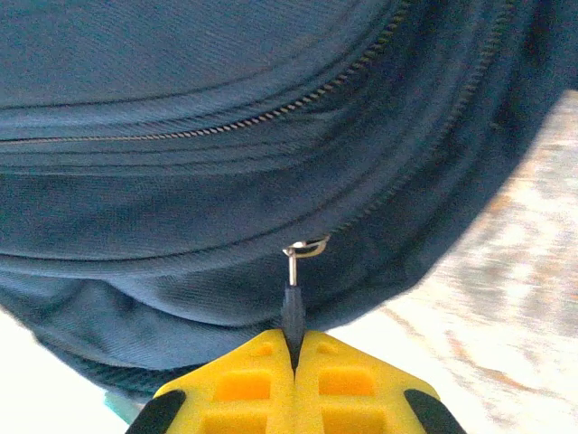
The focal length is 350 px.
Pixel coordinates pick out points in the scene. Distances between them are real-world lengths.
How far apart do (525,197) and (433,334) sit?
0.240 ft

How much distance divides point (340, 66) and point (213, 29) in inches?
1.19

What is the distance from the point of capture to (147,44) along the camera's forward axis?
3.13 inches

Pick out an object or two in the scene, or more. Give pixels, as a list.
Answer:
- zip track (272, 112)

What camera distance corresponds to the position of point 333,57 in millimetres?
80

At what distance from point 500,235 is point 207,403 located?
140 millimetres

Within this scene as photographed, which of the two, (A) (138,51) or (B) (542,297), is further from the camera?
(B) (542,297)

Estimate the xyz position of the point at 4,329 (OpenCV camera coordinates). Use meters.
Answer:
(-0.243, 0.096, 0.297)

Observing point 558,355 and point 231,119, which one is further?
point 558,355

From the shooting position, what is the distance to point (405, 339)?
6.72 inches

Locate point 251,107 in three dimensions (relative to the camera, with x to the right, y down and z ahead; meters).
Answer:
(-0.009, -0.026, 0.083)

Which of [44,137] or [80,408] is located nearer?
[44,137]

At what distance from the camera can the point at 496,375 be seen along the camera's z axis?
0.157m

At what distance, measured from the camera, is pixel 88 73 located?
0.081m

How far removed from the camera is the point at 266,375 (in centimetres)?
7.1

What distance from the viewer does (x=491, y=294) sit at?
15.4cm

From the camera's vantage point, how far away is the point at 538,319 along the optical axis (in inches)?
5.86
